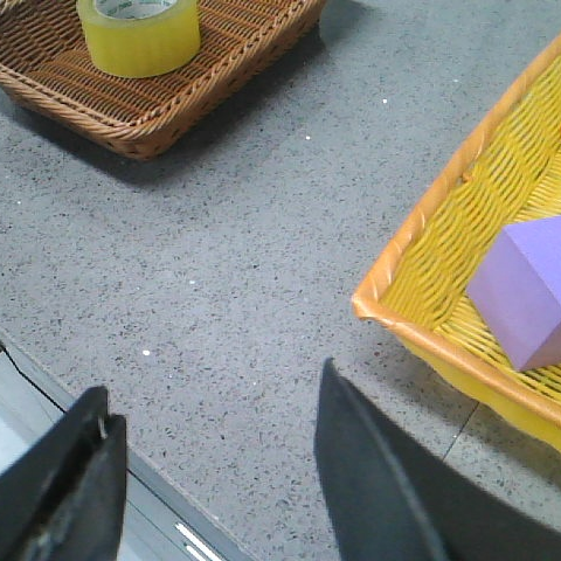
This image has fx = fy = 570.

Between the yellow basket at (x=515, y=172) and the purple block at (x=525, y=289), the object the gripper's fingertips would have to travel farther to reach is the yellow basket.
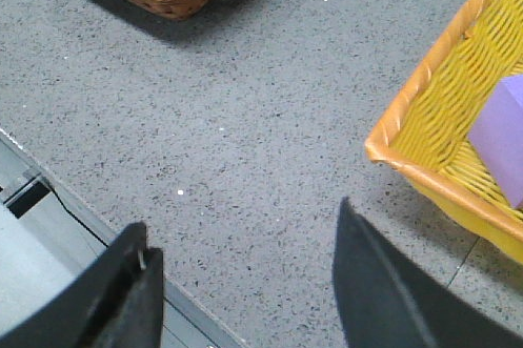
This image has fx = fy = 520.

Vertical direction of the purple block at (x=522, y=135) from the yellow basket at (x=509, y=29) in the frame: down
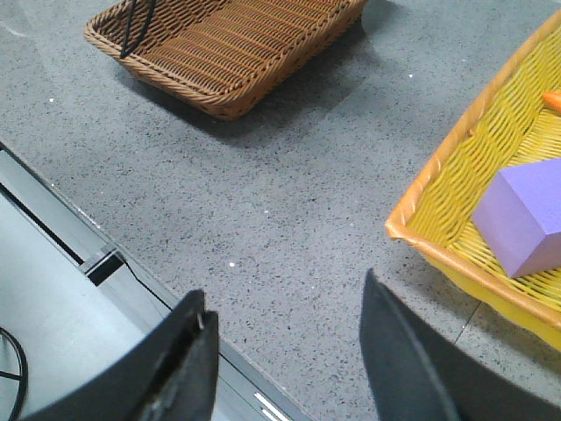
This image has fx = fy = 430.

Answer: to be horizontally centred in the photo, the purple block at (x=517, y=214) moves left.
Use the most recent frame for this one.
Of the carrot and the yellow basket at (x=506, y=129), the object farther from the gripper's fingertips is the carrot.
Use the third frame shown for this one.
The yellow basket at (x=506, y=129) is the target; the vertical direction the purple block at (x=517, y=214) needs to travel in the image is up.
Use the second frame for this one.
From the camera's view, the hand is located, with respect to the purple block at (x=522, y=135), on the left.
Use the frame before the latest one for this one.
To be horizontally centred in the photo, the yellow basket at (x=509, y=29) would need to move left.
